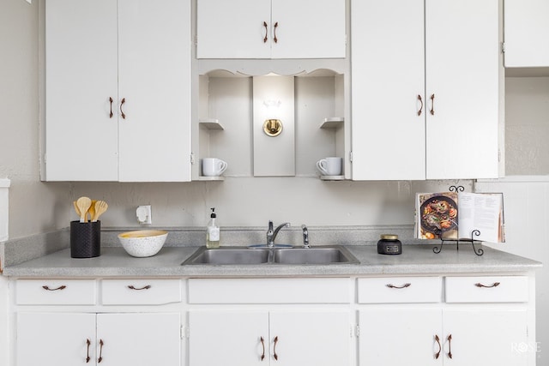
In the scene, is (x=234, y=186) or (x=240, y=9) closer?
(x=240, y=9)

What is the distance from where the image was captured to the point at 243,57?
1893 mm

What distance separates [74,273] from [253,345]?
921 mm

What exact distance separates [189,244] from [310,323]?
0.96m

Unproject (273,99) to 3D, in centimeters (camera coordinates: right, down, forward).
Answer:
(-1, -54, 220)

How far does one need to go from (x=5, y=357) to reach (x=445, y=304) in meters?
2.13

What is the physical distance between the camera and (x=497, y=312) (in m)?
1.64

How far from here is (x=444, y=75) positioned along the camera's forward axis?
73.9 inches

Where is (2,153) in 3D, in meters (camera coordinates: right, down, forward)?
(-1.33, -0.14, 1.65)

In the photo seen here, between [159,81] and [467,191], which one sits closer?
[159,81]

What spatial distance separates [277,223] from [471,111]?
1305 mm

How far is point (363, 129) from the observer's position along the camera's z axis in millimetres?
1883

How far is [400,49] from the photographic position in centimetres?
188

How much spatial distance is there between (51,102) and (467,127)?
2.31 metres

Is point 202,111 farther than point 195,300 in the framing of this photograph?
Yes

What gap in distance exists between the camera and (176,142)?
74.2 inches

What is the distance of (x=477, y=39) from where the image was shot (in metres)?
1.88

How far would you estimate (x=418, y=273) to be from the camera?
5.41 ft

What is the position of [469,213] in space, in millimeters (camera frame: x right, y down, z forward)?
(1094, 173, 1897)

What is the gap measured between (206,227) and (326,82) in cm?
122

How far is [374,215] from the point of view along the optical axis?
2.23 meters
